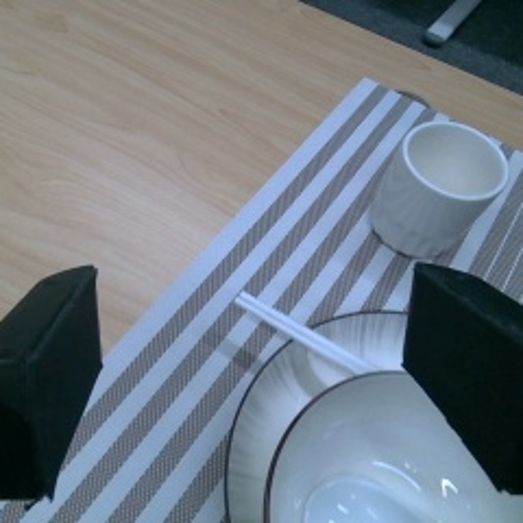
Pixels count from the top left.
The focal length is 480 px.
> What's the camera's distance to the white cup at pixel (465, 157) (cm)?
30.3 cm
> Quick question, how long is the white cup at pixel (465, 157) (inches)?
3.4 in
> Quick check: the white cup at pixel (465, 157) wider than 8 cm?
no
